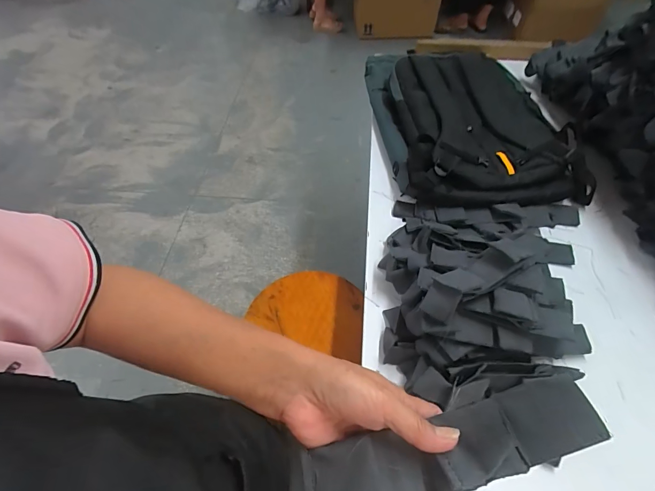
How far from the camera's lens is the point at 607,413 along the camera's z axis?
46.4 centimetres

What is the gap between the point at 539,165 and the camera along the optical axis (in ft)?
2.166

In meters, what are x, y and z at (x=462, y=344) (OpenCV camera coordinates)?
(0.176, 0.129, 0.452)

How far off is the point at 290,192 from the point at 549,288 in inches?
66.93

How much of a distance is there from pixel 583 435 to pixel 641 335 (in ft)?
1.511

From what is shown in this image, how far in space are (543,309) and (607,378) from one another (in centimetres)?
15.2

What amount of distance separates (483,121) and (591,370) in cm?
53.2

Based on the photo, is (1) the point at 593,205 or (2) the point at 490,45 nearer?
(1) the point at 593,205

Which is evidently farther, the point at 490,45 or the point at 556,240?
the point at 490,45

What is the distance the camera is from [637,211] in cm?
67.4

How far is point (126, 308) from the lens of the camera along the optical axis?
276 millimetres

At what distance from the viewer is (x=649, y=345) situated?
529 mm

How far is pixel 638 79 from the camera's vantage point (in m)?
0.599

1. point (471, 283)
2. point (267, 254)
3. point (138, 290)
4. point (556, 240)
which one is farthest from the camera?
point (267, 254)

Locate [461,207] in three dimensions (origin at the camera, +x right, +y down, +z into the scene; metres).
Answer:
(0.249, -0.071, 0.647)

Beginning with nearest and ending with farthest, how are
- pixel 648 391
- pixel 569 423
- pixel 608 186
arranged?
pixel 569 423, pixel 648 391, pixel 608 186

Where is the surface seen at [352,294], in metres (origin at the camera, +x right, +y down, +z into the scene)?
(0.056, 0.108, 0.765)

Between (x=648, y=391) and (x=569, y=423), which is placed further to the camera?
(x=648, y=391)

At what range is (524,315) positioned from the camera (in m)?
0.430

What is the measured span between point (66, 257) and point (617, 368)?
0.678 metres

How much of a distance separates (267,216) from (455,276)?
1.507 meters

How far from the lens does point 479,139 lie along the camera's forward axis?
0.717 m

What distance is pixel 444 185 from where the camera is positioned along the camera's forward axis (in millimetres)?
634
